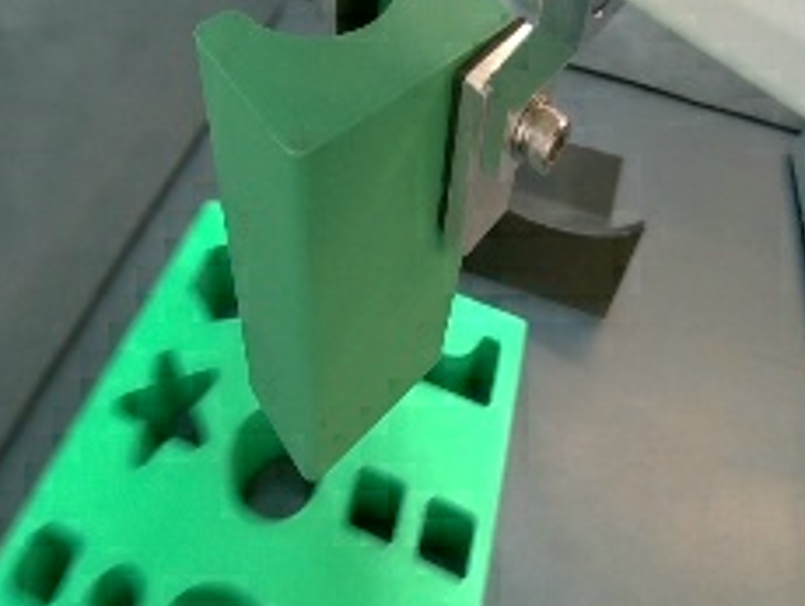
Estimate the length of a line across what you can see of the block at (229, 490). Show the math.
Actual size: about 22.9 cm
Edges: (71, 431), (484, 587)
Size in pixels = sqrt((484 - 71)^2 + (587 - 431)^2) = 441 px
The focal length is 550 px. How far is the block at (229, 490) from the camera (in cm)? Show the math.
Distance from the camera = focal length * actual size / size in pixels = 550 * 22.9 / 441 = 28.6 cm
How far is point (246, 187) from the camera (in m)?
0.123
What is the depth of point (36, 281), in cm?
36.6
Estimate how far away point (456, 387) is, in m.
0.358
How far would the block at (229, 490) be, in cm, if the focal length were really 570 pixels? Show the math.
Distance from the camera = focal length * actual size / size in pixels = 570 * 22.9 / 441 = 29.6 cm
